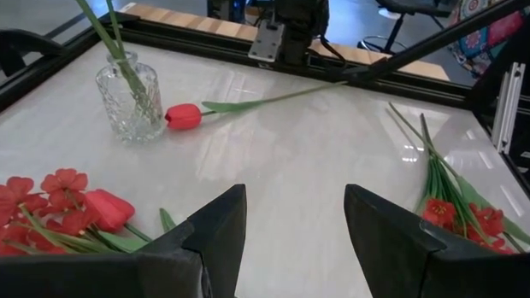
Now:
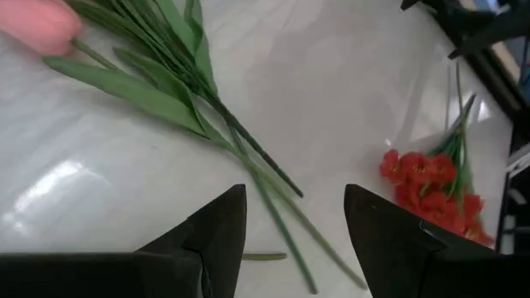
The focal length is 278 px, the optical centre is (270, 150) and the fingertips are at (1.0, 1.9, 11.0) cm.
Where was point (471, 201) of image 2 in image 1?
[486, 215]
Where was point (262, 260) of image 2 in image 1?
out of view
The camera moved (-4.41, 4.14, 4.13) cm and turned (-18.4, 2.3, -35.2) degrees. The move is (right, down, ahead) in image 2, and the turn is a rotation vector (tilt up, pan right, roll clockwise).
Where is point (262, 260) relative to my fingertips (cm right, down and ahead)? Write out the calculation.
Same point in image 1: out of view, so can't triangulate
Estimated depth ≈ 20.8 cm
Right of the camera = (x − centre x) × depth / focal length = (262 − 270) × 20.8 / 278 = -0.6 cm
Down from the camera = (y − centre y) × depth / focal length = (260 − 150) × 20.8 / 278 = 8.2 cm
Offset = (right, down, depth) − fingertips = (-0.6, 8.2, 20.8) − (1.0, 1.9, 11.0) = (-1.6, 6.3, 9.8) cm
If I closed now, would that point be between the fingertips? no
